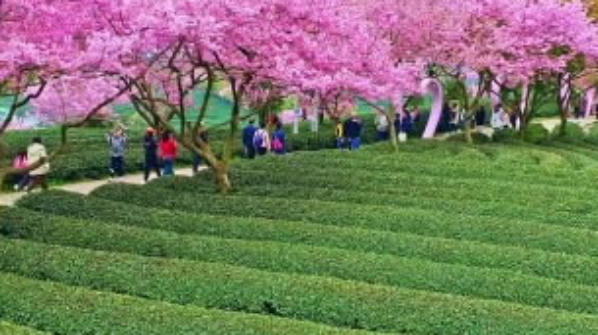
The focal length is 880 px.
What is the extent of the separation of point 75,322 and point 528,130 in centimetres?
3216

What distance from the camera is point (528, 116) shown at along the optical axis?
39072 mm

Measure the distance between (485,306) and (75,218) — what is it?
9967 millimetres

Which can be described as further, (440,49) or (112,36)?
(440,49)

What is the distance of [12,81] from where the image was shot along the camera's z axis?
656 inches

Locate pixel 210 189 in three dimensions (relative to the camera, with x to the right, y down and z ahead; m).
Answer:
(-2.36, 0.59, 23.77)

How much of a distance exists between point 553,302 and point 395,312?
9.62ft

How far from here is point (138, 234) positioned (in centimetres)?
1814

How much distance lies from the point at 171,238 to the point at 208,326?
5.14 metres

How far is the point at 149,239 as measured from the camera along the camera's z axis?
17792mm

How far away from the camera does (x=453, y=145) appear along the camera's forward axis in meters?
35.5

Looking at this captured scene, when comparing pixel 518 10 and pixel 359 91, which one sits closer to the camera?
pixel 359 91

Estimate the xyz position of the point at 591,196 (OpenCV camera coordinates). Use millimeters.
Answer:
(7810, 784, 22998)

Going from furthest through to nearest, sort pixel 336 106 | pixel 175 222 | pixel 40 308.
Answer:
pixel 336 106, pixel 175 222, pixel 40 308

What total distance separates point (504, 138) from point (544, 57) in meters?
7.55

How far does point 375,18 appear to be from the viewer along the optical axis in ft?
103

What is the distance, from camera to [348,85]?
24.4 meters

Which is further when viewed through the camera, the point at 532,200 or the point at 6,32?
the point at 532,200

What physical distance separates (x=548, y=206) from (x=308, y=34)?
297 inches

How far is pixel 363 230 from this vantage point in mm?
18943

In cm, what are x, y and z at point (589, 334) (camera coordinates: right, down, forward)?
(434, 249, 1282)

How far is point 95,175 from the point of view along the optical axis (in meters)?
28.5

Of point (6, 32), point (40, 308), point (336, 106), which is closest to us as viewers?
point (40, 308)
